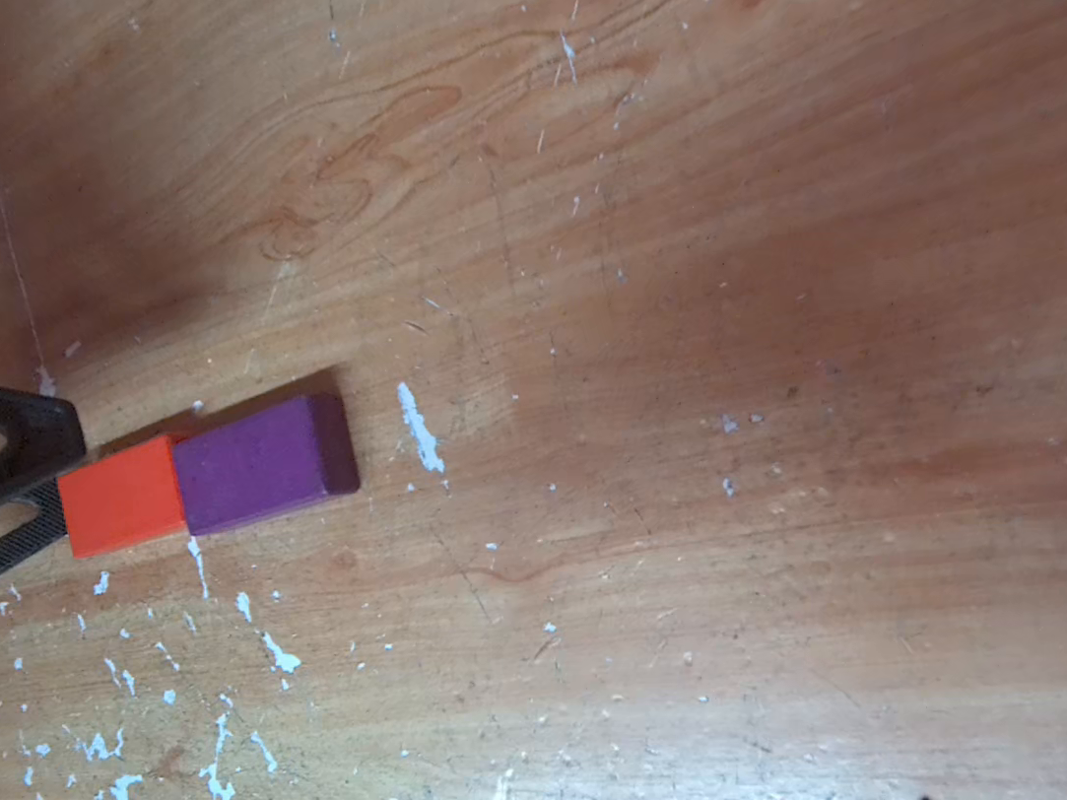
Is the orange-red block at x=124, y=510 closest to the left or right edge of the photo?
left
To push the purple block at x=275, y=461 off the nearer of the photo's left and right edges, which side of it do I poke, right or left?
right
If the photo were rotated a quarter turn clockwise, would the purple block at x=275, y=461 end up nearer the top or bottom?
top
